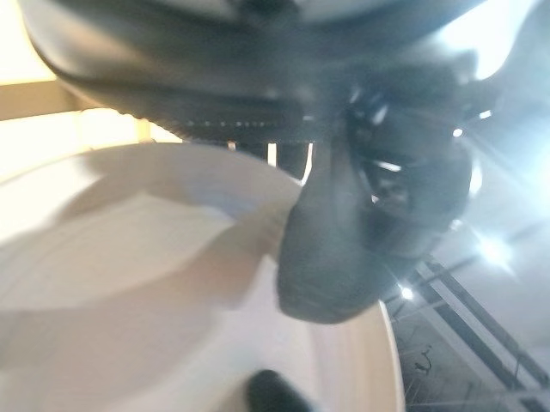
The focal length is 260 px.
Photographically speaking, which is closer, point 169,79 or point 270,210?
point 169,79

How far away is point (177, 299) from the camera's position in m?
0.074

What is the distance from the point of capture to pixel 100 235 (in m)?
0.067

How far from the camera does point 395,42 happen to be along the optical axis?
57mm

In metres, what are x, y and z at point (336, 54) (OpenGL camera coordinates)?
(0.010, 0.033, -0.054)

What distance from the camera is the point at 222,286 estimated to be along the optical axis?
0.255ft

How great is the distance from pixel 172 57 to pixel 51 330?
2.59 inches

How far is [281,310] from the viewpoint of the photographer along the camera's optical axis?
6.6 centimetres

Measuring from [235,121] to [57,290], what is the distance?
0.058 m

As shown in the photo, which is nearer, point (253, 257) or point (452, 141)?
point (452, 141)

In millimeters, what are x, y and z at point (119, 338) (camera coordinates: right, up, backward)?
(-41, -30, -65)

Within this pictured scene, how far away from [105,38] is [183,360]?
7.6 cm

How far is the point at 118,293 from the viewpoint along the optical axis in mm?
69

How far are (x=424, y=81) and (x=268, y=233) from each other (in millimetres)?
57

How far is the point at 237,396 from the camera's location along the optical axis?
67mm

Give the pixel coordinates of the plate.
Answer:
[130,283]

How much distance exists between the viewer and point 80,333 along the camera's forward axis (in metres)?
0.062
